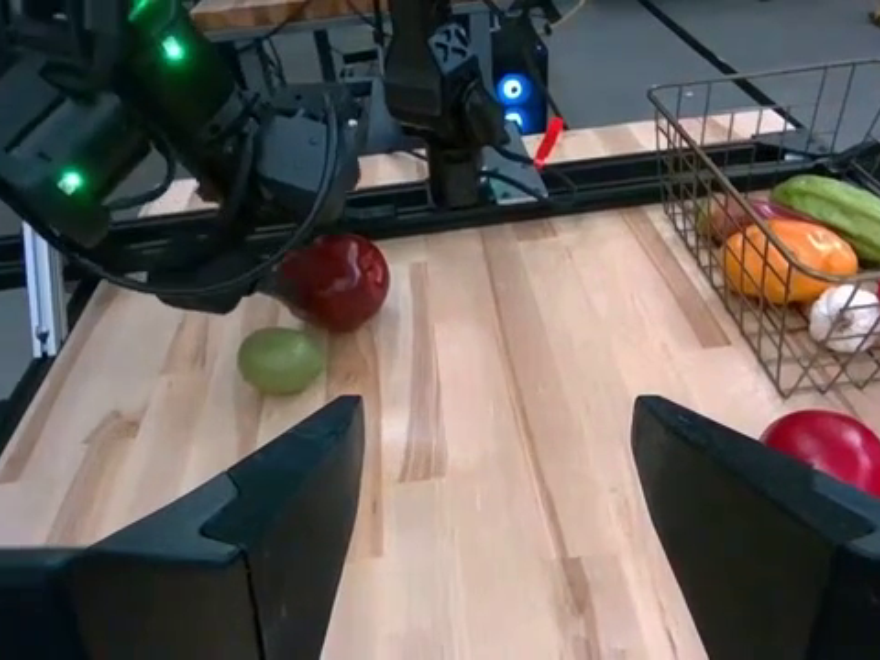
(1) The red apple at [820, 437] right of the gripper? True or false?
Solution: true
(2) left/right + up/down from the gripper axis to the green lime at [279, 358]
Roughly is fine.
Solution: It's 5 inches left and 4 inches down in the gripper's frame.
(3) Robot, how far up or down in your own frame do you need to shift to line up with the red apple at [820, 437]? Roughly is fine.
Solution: Offset is 4 inches down.
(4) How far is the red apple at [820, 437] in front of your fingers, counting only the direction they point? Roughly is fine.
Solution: 7 inches forward.
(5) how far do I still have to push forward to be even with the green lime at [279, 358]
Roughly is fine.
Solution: 11 inches forward.
